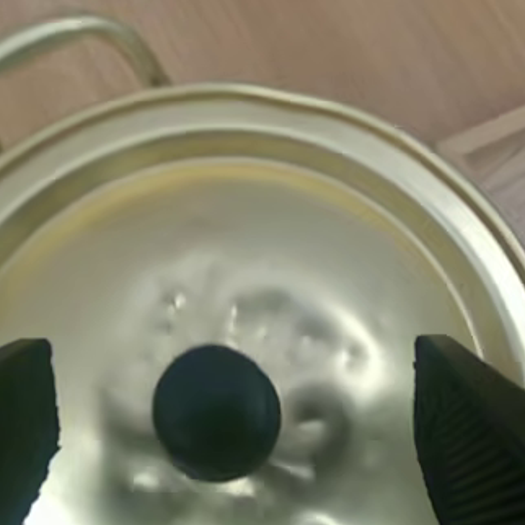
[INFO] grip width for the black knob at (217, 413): 2.5cm.
